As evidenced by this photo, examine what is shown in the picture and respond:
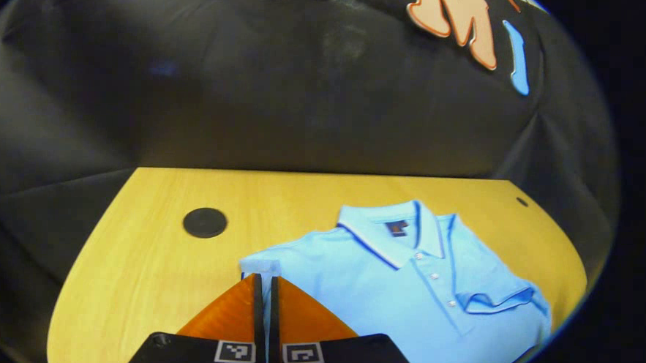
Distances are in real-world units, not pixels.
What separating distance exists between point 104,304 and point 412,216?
1.208 feet

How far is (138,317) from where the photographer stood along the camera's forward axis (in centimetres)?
10.1

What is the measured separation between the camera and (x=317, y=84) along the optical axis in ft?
0.950

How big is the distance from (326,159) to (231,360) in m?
0.328

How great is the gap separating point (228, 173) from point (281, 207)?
0.098 m

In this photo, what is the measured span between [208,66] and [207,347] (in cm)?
29.9

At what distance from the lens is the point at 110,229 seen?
15.5cm

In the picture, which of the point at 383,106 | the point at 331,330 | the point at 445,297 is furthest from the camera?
the point at 383,106

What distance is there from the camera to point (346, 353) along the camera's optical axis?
0.061m

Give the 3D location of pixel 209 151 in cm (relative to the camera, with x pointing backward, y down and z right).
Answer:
(-28.7, -4.8, -15.1)

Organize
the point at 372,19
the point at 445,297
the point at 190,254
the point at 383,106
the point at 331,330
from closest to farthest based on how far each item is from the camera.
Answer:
the point at 331,330
the point at 190,254
the point at 445,297
the point at 372,19
the point at 383,106

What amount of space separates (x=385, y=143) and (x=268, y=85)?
0.705 feet

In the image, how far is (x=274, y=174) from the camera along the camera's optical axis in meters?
0.329

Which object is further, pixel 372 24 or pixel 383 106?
pixel 383 106

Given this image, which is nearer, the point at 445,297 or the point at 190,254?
the point at 190,254

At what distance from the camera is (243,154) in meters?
0.309

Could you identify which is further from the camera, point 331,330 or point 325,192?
point 325,192

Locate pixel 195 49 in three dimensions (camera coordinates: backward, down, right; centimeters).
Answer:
(-20.6, -18.2, -13.9)

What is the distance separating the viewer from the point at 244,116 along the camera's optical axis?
0.917 ft

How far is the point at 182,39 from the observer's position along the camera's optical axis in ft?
0.625

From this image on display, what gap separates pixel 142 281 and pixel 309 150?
0.931ft

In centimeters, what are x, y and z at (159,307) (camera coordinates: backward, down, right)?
(-11.8, 10.9, -11.4)

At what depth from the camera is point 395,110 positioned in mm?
352
